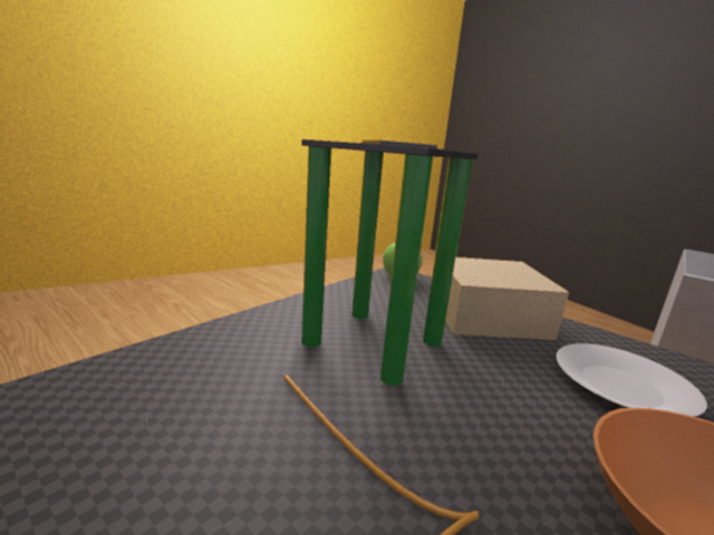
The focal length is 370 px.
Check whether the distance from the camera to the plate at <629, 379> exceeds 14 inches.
Yes
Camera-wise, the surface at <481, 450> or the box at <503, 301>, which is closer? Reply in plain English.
The nearer one is the surface at <481, 450>.
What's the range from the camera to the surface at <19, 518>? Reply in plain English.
I'd say 10 inches.
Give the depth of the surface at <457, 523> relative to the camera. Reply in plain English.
Close to 10 inches.
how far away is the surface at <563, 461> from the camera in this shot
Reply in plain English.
Roughly 13 inches.
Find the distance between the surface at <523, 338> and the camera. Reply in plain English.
Roughly 22 inches from the viewpoint.
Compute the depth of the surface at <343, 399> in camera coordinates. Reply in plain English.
Maybe 15 inches.
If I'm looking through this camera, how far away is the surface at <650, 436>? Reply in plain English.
13 inches or so.
